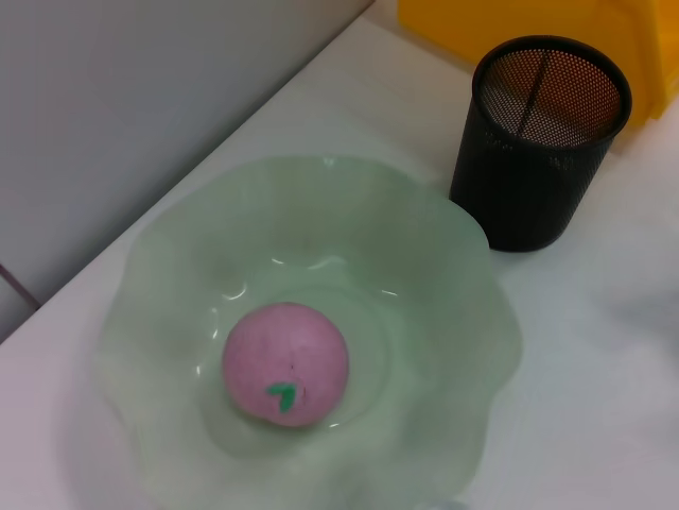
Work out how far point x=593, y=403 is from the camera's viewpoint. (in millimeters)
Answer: 367 mm
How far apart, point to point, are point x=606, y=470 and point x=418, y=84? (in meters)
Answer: 0.294 m
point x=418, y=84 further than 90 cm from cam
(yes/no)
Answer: no
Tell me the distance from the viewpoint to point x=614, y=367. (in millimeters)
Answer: 377 mm
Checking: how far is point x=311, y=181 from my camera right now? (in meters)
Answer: 0.393 m
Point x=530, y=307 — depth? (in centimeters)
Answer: 39.7 cm
